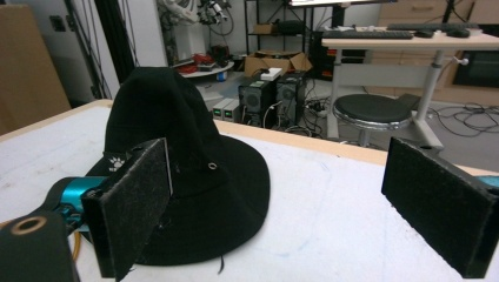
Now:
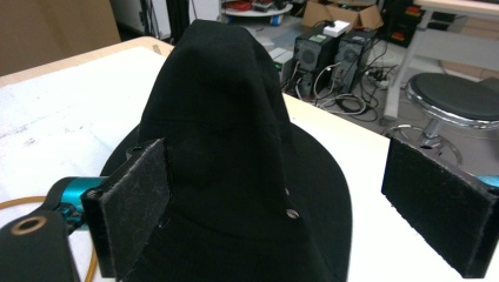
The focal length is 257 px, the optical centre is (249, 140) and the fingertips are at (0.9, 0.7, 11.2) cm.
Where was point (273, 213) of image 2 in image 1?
[203, 172]
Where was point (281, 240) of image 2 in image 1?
[211, 189]
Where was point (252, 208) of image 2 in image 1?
[190, 174]
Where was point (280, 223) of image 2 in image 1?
[207, 177]
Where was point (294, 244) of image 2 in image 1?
[220, 190]
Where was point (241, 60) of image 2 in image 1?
[167, 81]
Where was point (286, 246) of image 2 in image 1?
[215, 192]
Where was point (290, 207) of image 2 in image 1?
[210, 161]
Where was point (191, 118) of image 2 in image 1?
[140, 124]
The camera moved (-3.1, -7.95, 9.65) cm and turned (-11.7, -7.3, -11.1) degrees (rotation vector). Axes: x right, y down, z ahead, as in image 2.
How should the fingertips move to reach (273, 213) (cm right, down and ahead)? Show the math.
Match in image 1: (203, 172)
Lens distortion: small
Without the rotation = (203, 172) rotated by (11.7, 7.3, 11.1) degrees = (236, 113)
Shift in y = 113 - 213 = -100 px
Pixels from centre = 113 - 140 = -27 px
Depth = (focal length × move down - pixels from centre × move ahead) / shift = (257 × (-7.95) - (-27) × 9.65) / (-100) = (-2043.15 - (-260.55)) / (-100) = -1782.6 / (-100) = 17.8 cm
Right of the camera = (x - centre x) × depth / focal length = (273 - 249) × 17.8 / 257 = 1.7 cm
Down from the camera = (y - centre y) × depth / focal length = (213 - 140) × 17.8 / 257 = 5.1 cm
Offset = (right, down, depth) - fingertips = (1.7, 5.1, 17.8) - (0.9, 0.7, 11.2) = (0.8, 4.4, 6.6) cm
Between the fingers? no
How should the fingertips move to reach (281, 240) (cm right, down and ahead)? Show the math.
Match in image 1: (211, 189)
Lens distortion: small
Without the rotation = (211, 189) rotated by (11.7, 7.3, 11.1) degrees = (241, 131)
Shift in y = 131 - 240 = -109 px
Pixels from centre = 131 - 140 = -9 px
Depth = (focal length × move down - pixels from centre × move ahead) / shift = (257 × (-7.95) - (-9) × 9.65) / (-109) = (-2043.15 - (-86.85)) / (-109) = -1956.3 / (-109) = 17.9 cm
Right of the camera = (x - centre x) × depth / focal length = (281 - 249) × 17.9 / 257 = 2.2 cm
Down from the camera = (y - centre y) × depth / focal length = (240 - 140) × 17.9 / 257 = 7.0 cm
Offset = (right, down, depth) - fingertips = (2.2, 7.0, 17.9) - (0.9, 0.7, 11.2) = (1.3, 6.3, 6.7) cm
Between the fingers? no
